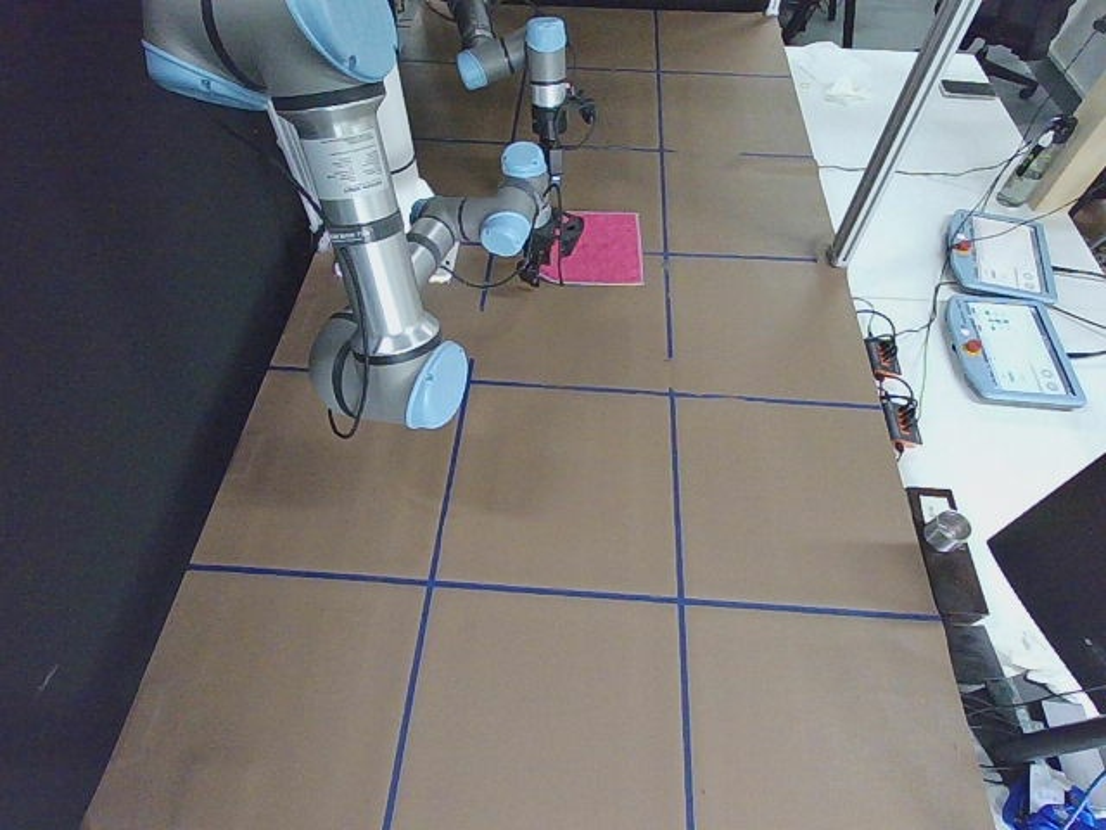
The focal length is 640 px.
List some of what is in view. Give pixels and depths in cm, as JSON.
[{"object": "aluminium frame post", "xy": [946, 42], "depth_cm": 102.5}, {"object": "black rectangular tray", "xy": [958, 590], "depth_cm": 105.8}, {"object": "black smartphone", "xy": [956, 87], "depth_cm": 206.5}, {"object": "small steel cup", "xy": [947, 531], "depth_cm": 109.7}, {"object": "crumpled white tissue", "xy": [845, 95], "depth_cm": 203.8}, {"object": "black office chair", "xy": [1027, 31], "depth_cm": 297.6}]
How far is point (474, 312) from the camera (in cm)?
136.4
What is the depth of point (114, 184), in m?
0.90
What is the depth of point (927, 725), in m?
0.91
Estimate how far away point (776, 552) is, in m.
1.06
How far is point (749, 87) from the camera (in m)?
1.89
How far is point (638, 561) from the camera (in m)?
1.05
